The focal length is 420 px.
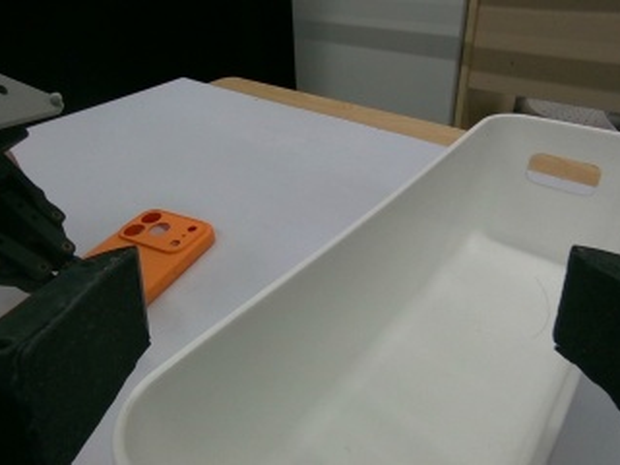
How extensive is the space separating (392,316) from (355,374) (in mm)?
42

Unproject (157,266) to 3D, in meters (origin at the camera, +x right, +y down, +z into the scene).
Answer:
(-0.107, 0.024, 0.297)

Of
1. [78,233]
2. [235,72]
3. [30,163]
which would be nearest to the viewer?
[78,233]

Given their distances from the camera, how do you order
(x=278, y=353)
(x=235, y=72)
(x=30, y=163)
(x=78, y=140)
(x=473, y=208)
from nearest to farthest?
(x=278, y=353)
(x=473, y=208)
(x=30, y=163)
(x=78, y=140)
(x=235, y=72)

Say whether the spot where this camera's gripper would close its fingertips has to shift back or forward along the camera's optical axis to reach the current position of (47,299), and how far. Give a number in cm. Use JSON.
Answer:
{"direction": "back", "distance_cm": 4.5}

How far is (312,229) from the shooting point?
0.340 m

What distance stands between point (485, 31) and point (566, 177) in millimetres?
1137

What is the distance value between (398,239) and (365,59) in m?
1.547

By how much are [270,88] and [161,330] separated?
0.516 m

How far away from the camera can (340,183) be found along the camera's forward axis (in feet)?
1.305

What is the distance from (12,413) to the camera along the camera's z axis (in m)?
0.056

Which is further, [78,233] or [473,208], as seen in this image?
[78,233]

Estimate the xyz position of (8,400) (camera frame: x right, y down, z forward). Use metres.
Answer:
(-0.040, 0.022, 0.056)

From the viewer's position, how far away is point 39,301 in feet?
0.221

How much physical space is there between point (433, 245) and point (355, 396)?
10.2 cm

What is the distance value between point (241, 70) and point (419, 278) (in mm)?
1405

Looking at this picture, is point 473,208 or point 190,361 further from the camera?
point 473,208

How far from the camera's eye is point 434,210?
24.1 cm

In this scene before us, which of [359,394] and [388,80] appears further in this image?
[388,80]

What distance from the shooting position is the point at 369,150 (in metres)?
0.449

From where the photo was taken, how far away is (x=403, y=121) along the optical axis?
0.557 meters

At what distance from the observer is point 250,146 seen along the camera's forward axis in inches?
18.89

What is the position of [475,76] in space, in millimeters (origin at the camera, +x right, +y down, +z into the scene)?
(554, -522, 1399)

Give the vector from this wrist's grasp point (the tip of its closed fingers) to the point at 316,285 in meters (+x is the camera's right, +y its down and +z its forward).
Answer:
(-0.006, 0.015, 0.060)

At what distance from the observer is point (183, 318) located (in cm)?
27.2

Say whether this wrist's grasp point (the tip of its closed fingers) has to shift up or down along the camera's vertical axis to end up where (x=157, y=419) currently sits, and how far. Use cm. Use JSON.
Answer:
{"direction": "down", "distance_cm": 5.1}

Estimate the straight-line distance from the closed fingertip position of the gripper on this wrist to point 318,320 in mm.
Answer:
79
